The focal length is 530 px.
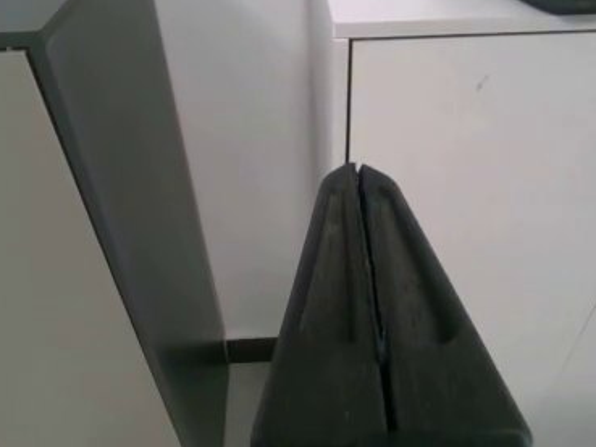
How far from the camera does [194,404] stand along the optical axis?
0.654 m

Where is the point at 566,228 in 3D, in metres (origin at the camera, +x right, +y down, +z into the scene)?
(0.203, 0.004, 0.400)

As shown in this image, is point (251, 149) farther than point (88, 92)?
Yes

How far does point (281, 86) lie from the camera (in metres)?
0.586

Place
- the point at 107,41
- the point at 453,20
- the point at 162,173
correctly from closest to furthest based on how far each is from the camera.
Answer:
the point at 453,20
the point at 107,41
the point at 162,173

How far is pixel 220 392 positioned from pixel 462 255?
55.5 cm

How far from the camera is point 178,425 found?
592 mm

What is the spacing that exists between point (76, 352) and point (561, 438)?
1.893 ft

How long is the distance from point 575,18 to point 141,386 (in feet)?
1.552

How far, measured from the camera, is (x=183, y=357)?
1.973 feet

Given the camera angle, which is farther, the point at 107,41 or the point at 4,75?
the point at 107,41

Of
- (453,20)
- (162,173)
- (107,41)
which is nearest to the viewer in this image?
(453,20)

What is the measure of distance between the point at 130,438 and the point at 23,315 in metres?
0.235

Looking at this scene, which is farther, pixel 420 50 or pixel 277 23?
pixel 277 23

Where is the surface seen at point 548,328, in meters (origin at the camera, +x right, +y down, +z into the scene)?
(0.231, 0.097, 0.490)

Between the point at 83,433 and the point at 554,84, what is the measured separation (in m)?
0.575

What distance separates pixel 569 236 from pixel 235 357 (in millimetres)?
664

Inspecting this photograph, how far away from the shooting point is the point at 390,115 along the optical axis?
0.322 metres

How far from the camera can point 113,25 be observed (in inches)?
15.61

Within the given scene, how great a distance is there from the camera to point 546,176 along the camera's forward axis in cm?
36.3

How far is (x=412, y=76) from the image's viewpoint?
304 millimetres

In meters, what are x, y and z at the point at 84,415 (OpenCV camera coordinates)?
(-0.222, 0.199, 0.567)

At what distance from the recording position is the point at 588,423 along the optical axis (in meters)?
0.637
